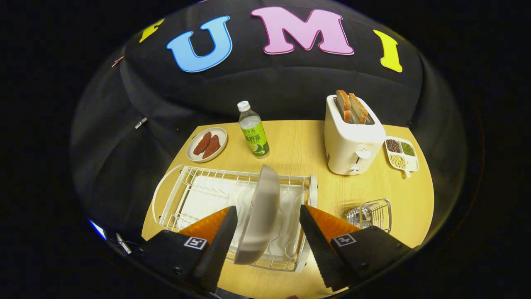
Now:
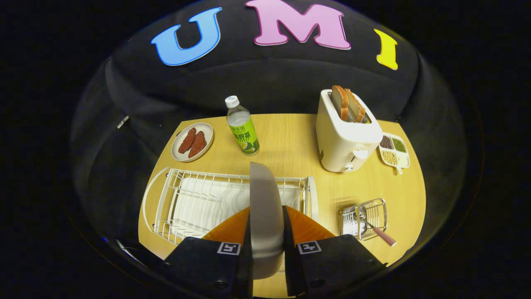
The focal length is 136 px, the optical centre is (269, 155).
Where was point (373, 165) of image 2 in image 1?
[381, 168]
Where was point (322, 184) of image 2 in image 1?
[328, 186]
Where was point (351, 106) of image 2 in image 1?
[355, 109]
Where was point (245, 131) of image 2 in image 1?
[255, 133]
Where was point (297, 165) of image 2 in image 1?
[305, 168]
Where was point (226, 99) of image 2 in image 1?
[238, 104]
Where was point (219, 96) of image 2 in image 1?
[232, 102]
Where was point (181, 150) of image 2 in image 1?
[195, 152]
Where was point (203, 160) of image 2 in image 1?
[216, 161]
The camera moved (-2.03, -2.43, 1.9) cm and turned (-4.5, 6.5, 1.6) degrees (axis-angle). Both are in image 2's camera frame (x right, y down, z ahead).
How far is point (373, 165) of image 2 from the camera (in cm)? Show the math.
Same point in image 1: (381, 168)
Lens distortion: too large to triangulate
Depth ≈ 33.8 cm
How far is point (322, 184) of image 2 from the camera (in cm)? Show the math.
Same point in image 1: (328, 186)
Lens distortion: too large to triangulate
Depth ≈ 34.0 cm
